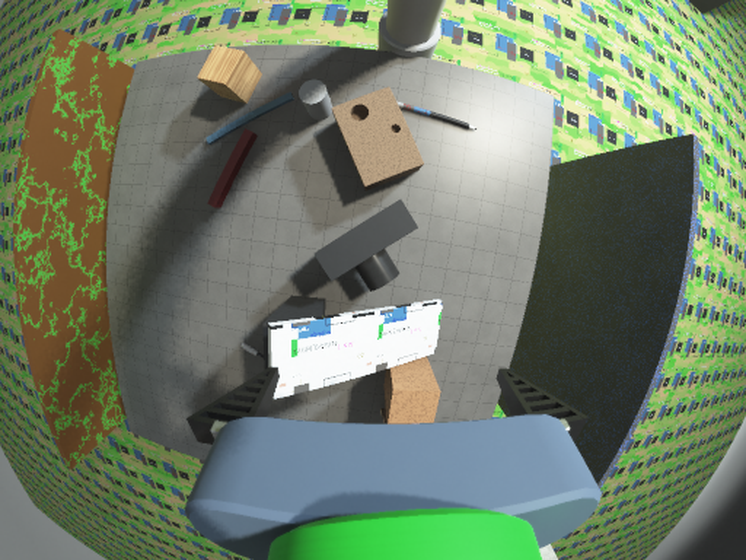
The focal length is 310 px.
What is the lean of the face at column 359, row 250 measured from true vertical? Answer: approximately 90 degrees
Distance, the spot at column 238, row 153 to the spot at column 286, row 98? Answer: approximately 10.2 cm
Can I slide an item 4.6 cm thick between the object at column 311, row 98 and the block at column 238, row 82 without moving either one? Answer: yes
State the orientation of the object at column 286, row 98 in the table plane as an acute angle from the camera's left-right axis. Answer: approximately 23 degrees
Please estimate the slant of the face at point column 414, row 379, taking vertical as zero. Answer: approximately 0 degrees
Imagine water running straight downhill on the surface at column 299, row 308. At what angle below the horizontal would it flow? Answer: approximately 90 degrees
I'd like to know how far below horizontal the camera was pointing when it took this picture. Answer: approximately 79 degrees
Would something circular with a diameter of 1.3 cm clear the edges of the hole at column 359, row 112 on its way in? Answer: yes
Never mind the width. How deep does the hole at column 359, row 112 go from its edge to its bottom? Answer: approximately 2.0 cm
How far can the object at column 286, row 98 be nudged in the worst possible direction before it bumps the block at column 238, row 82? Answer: approximately 1.9 cm
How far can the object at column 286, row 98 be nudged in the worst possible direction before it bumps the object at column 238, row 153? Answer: approximately 1.5 cm
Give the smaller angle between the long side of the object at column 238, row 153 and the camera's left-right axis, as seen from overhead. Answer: approximately 60 degrees
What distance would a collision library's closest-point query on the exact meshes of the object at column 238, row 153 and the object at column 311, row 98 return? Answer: approximately 7.9 cm
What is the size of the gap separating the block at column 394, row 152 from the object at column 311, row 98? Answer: approximately 1.2 cm
